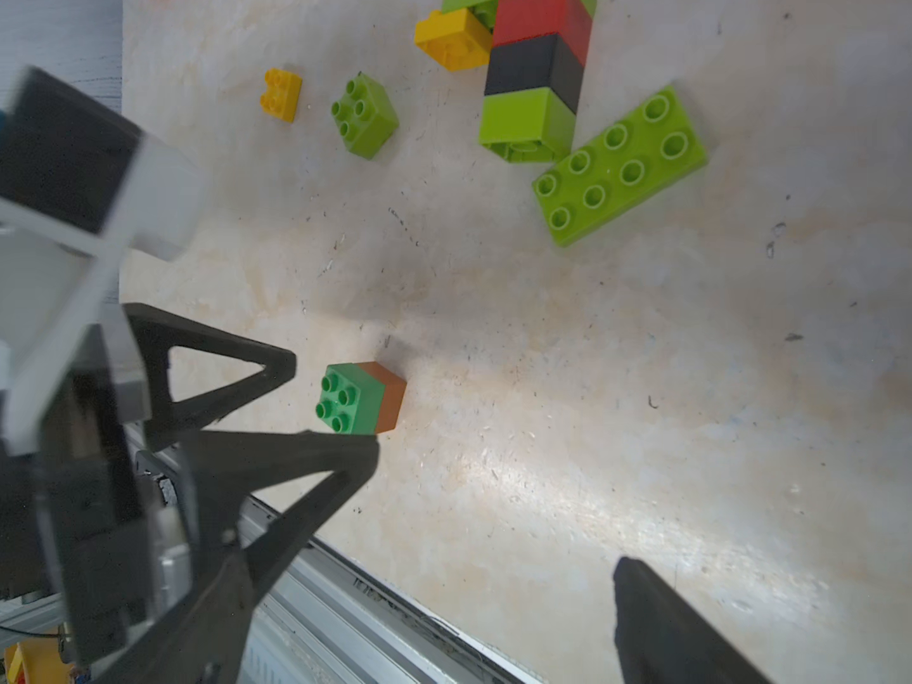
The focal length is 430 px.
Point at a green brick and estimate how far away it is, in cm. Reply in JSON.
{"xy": [650, 149], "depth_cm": 16.6}
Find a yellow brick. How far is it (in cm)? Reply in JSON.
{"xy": [451, 35], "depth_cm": 20.3}
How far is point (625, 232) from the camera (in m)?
0.182
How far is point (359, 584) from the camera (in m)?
0.297
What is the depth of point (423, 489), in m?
0.257
